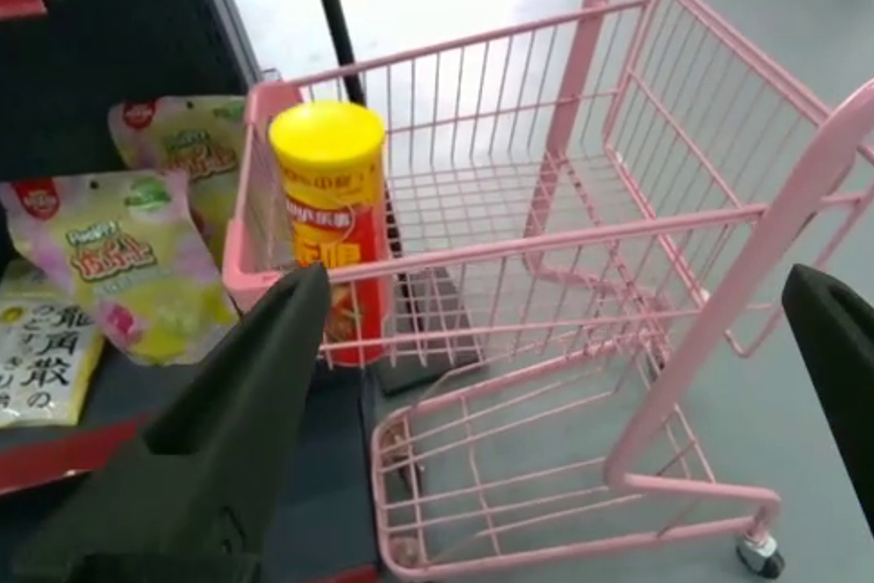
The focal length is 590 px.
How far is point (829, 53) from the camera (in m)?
2.25
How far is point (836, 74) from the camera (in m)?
2.14
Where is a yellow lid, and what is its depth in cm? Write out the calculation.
Location: (327, 132)
Edges: (269, 134), (383, 134)
Size in the image = 383 - 269 = 114 px
Actual size ≈ 6.7 cm
Distance = focal length × actual size / size in the image = 590 × 6.7 / 114 = 34.7 cm
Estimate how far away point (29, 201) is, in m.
0.53
